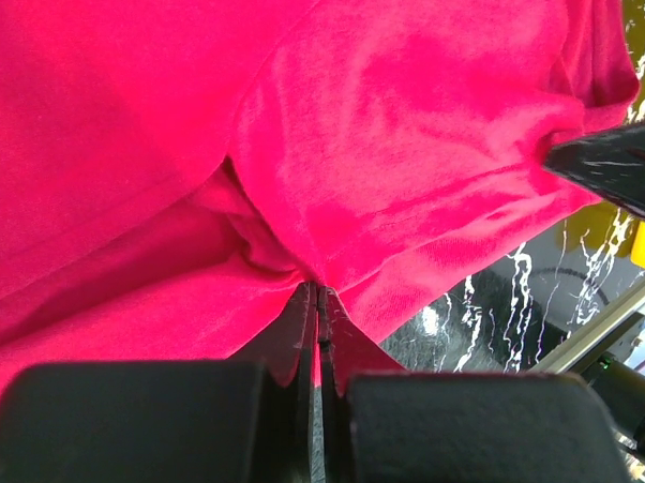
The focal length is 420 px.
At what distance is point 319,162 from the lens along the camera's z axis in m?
0.150

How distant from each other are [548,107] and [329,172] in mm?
122

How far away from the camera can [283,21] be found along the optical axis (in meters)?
0.126

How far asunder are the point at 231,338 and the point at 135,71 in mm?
101

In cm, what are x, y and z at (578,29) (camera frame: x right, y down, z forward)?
(12.7, -10.5, 20.5)

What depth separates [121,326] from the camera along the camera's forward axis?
133 mm

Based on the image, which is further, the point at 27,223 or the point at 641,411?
the point at 641,411

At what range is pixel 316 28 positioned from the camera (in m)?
0.133

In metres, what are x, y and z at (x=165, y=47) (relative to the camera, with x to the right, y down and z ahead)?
(-0.043, -0.053, 0.113)

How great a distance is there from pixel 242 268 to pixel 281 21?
8.1 cm

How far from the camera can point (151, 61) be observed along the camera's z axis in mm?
113

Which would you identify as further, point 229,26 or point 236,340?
point 236,340

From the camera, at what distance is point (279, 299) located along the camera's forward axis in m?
0.167

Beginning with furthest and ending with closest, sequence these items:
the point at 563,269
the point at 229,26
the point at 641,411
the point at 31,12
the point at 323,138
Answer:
the point at 641,411, the point at 563,269, the point at 323,138, the point at 229,26, the point at 31,12

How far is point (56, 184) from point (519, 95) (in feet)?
0.613

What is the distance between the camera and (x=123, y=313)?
132mm

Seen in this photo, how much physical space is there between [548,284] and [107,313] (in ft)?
0.998

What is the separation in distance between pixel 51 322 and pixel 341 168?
107 mm

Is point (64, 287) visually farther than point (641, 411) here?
No

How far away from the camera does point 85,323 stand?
0.127 meters

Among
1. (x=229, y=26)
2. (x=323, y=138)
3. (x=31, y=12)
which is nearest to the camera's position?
(x=31, y=12)

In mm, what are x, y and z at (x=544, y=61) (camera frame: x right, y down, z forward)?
(105, -85, 195)

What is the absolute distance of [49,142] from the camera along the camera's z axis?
0.353 feet
